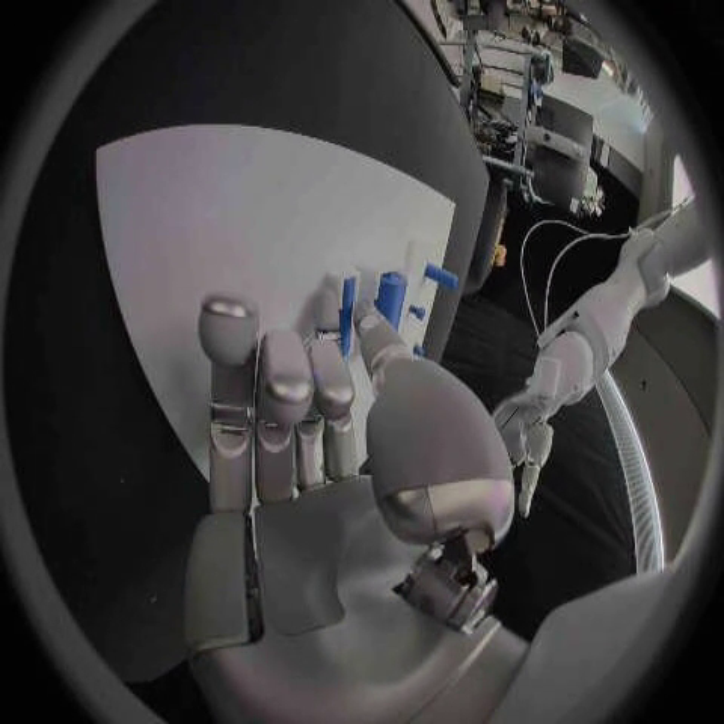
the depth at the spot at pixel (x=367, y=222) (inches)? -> Looks like 5 inches.
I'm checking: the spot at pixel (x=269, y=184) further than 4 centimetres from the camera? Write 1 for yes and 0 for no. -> 1
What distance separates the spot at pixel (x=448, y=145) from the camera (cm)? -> I'd say 19 centimetres.
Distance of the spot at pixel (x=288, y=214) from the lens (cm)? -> 9 centimetres or so.
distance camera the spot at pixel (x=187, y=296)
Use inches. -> Roughly 3 inches from the viewpoint.
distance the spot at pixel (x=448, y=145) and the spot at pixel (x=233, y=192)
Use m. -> Around 0.28 metres, point to point.
